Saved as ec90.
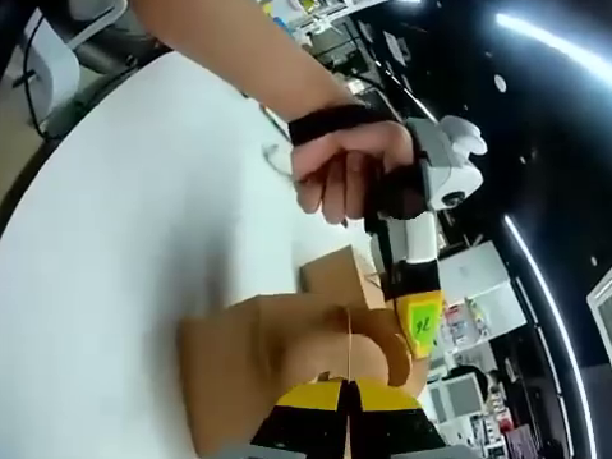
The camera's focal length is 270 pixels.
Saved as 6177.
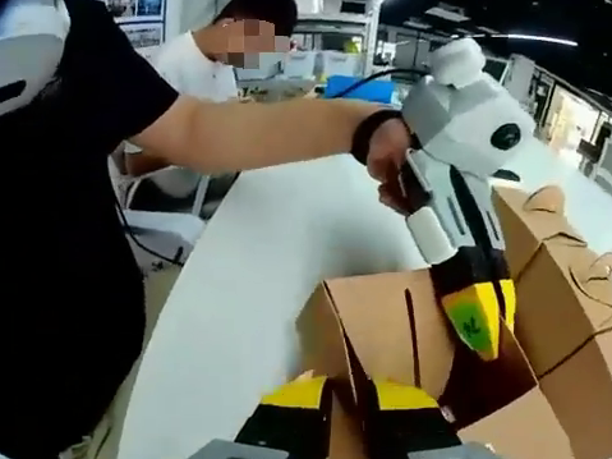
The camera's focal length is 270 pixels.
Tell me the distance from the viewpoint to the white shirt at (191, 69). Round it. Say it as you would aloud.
Two feet.

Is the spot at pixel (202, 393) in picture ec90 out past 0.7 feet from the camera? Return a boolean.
False

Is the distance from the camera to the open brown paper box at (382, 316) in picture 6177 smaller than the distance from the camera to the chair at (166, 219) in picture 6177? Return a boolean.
True

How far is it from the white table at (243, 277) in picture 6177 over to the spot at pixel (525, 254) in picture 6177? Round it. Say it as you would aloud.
One foot.

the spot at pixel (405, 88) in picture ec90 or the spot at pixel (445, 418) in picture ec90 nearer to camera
The spot at pixel (445, 418) in picture ec90.

